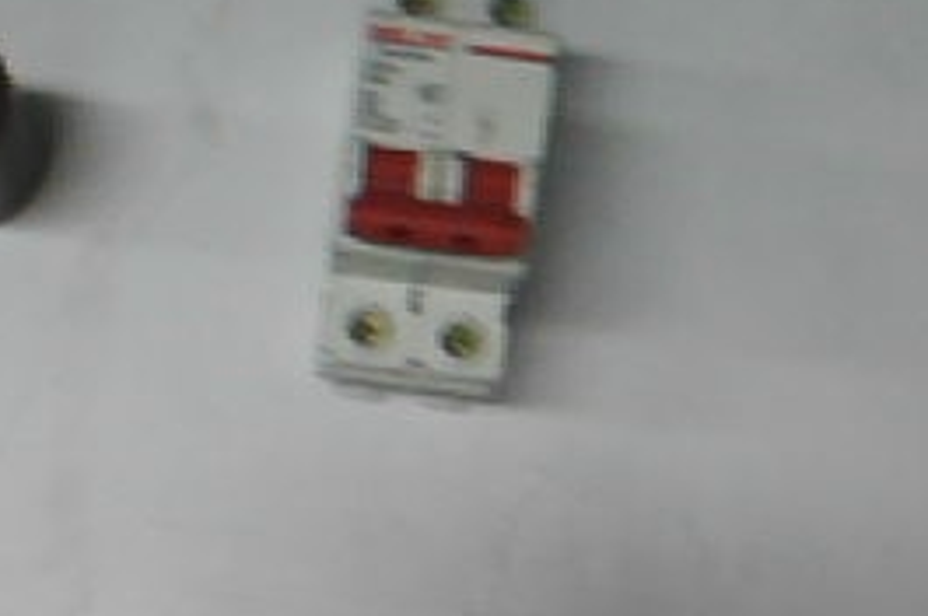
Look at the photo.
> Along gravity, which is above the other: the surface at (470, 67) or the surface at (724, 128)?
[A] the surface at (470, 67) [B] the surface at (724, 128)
[A]
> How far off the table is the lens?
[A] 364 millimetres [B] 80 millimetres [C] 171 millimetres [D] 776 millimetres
[A]
